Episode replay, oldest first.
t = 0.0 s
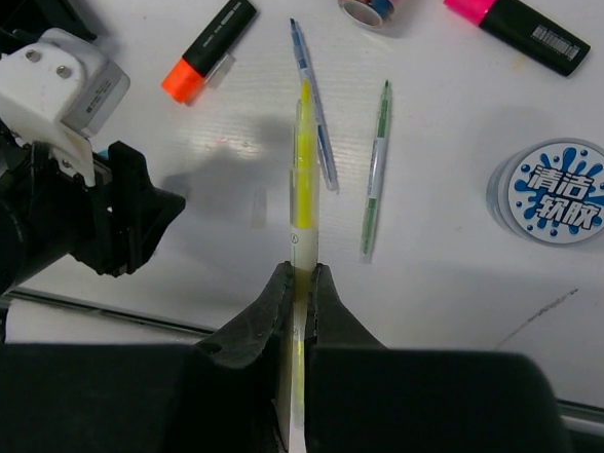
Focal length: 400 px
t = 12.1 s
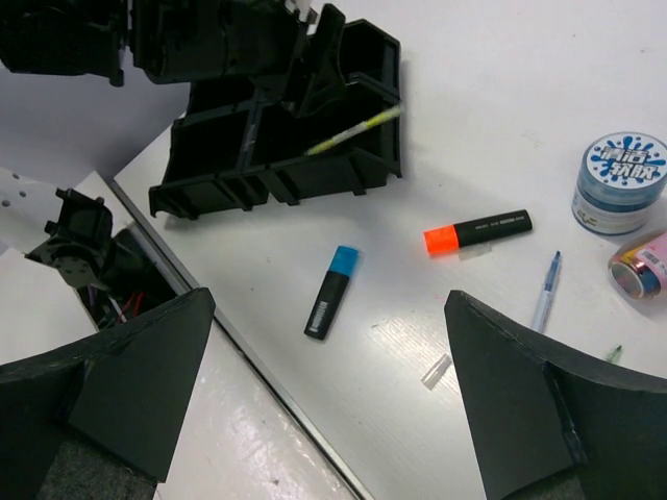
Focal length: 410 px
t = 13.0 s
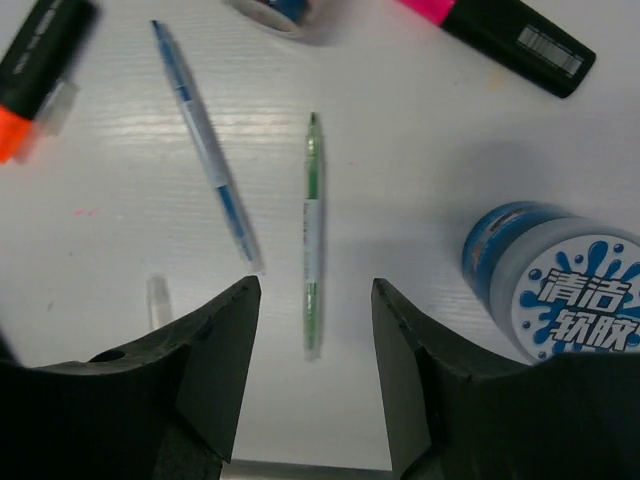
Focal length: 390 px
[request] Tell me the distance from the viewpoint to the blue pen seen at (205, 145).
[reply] 8.5in
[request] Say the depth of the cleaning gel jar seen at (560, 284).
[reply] 5.9in
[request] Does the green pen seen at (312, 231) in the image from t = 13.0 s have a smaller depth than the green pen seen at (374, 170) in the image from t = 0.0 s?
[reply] yes
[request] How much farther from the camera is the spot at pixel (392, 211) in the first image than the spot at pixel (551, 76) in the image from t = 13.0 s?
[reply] 5.3in
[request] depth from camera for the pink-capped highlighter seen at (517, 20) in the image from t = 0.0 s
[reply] 10.6in
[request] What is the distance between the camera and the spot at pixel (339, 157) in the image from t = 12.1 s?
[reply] 17.3in
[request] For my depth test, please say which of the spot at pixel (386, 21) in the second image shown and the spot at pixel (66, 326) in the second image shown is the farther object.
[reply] the spot at pixel (386, 21) in the second image shown
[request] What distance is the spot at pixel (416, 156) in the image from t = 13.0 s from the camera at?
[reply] 8.3in
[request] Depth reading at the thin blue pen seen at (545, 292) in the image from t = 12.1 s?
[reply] 14.4in
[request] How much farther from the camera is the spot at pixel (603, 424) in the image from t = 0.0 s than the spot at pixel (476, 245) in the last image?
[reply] 3.3in
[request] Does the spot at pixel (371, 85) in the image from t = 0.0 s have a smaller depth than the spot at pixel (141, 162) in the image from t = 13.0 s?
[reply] no
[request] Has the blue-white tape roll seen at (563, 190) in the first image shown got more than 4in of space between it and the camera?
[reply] yes
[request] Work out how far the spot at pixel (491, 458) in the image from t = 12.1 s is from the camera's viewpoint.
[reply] 4.1in
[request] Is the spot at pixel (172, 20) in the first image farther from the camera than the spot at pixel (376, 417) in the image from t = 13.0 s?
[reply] yes
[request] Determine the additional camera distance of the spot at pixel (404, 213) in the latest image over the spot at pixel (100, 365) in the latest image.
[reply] 6.0in
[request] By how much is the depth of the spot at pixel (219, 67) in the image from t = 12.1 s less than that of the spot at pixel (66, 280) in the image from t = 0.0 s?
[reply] 4.9in
